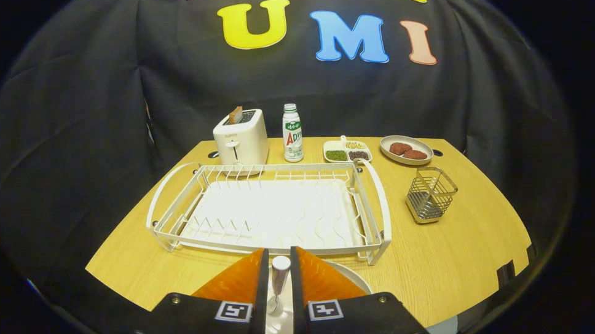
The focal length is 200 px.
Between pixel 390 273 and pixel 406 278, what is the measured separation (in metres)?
0.030

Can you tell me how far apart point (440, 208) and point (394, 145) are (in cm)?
37.2

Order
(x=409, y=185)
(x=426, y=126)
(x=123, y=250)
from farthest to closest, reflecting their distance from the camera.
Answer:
1. (x=426, y=126)
2. (x=409, y=185)
3. (x=123, y=250)

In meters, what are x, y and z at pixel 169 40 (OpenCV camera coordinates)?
(-0.575, -0.691, 0.609)

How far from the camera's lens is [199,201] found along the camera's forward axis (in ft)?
1.479

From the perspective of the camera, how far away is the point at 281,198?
1.475ft

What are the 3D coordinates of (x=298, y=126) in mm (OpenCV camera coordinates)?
(4, -134, 565)

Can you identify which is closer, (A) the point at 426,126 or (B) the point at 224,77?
(B) the point at 224,77

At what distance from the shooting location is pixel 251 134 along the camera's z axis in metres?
0.500

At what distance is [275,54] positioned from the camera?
2.359ft

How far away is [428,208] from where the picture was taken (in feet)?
1.117

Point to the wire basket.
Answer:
[431,194]

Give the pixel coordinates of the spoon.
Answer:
[279,277]

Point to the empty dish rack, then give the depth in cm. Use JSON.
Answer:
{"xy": [267, 212], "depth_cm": 41.0}

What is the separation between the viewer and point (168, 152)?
87.3cm

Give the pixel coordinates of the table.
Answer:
[454,261]

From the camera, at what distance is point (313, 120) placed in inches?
34.41

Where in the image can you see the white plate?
[353,277]

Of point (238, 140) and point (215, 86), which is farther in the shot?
point (215, 86)

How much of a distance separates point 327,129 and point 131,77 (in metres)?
0.982

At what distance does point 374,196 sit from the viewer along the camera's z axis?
0.443 m

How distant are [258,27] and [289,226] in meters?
0.879
